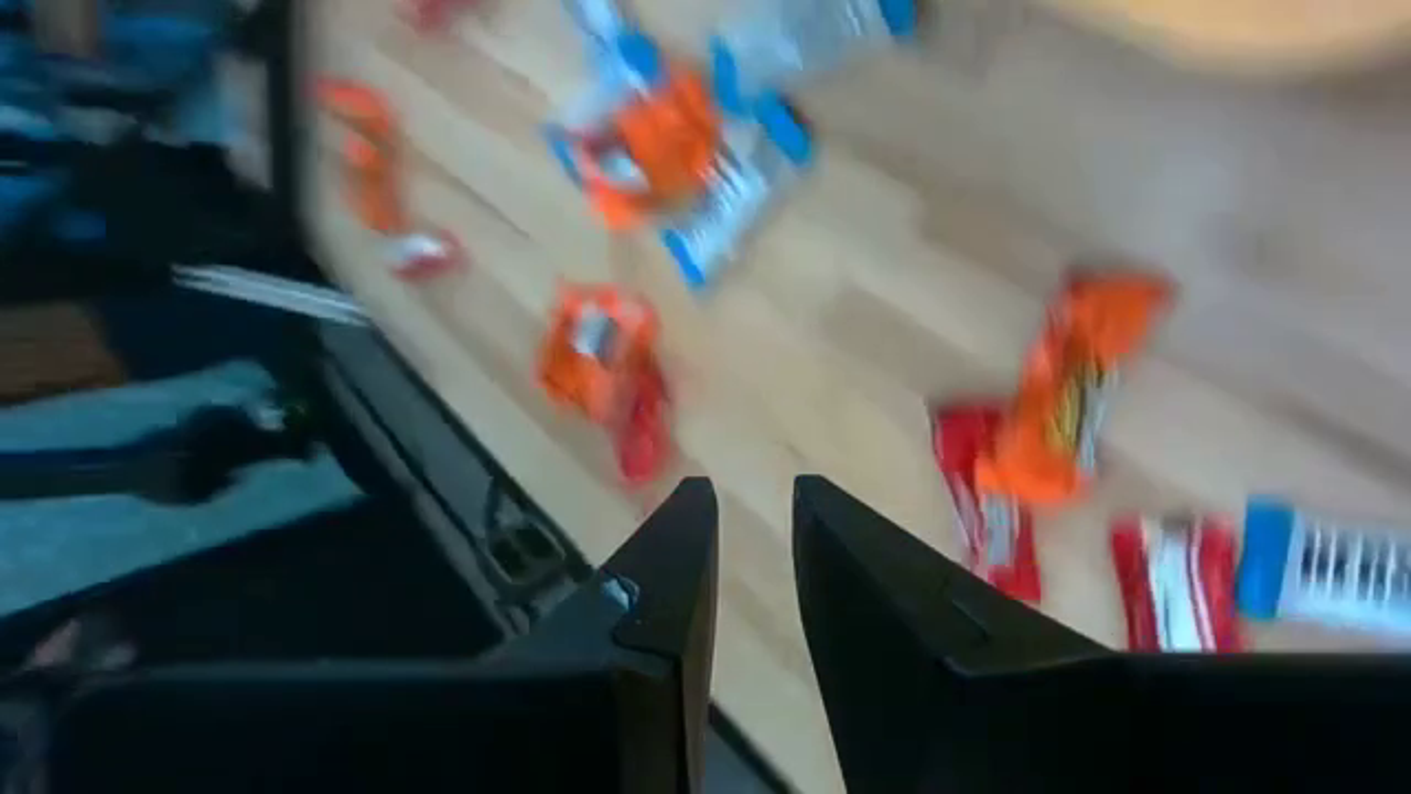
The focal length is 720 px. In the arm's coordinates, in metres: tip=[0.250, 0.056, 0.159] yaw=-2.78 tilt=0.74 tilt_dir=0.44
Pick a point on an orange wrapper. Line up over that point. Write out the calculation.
Orange wrapper: pixel (1037, 466)
Where the gripper would land: (1095, 299)
Gap right in the image ≈ -0.006 m
Gap up in the image ≈ -0.060 m
Image right, in the arm's axes = (cos(yaw), sin(yaw)) = (cos(-2.78), sin(-2.78)) = (-0.935, -0.354)
Image up, in the arm's axes = (-sin(yaw), cos(yaw)) = (0.354, -0.935)
Move = gap right × image right + gap up × image up = -0.006 × (-0.935, -0.354) + (-0.060) × (0.354, -0.935) = (-0.016, 0.058) m
Goal = tip + move = (0.250, 0.056) + (-0.016, 0.058) = (0.234, 0.114) m
Length of the move = √((-0.016)² + 0.058²) = 0.060 m
Lined up before the move (within 0.02 m)? 0.060 ≥ 0.02, so no
